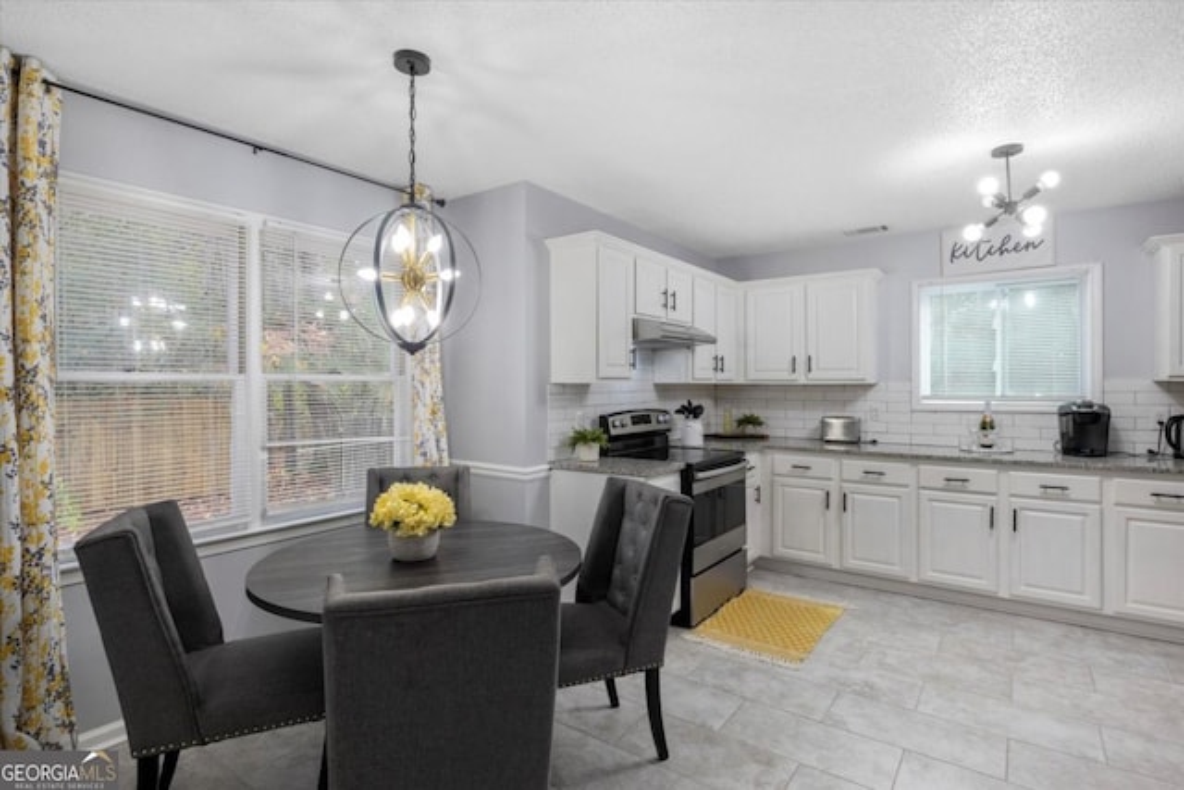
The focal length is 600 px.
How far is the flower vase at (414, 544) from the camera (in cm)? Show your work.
Opposite edges: (388, 547), (439, 545)
True size ≈ 17.7 cm
Apparent size = √((439 − 388)² + (547 − 545)²) = 51 px
Distance from the camera = focal length × true size ÷ apparent size = 600 × 17.7 ÷ 51 = 208.2 cm
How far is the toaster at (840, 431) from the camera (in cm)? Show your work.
Opposite edges: (820, 429), (861, 429)
True size ≈ 31.6 cm
Apparent size = 861 − 820 = 41 px
Distance from the camera = focal length × true size ÷ apparent size = 600 × 31.6 ÷ 41 = 462.4 cm
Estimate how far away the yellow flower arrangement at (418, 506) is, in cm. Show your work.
Opposite edges: (369, 515), (457, 515)
True size ≈ 29.9 cm
Apparent size = 457 − 369 = 88 px
Distance from the camera = focal length × true size ÷ apparent size = 600 × 29.9 ÷ 88 = 203.9 cm
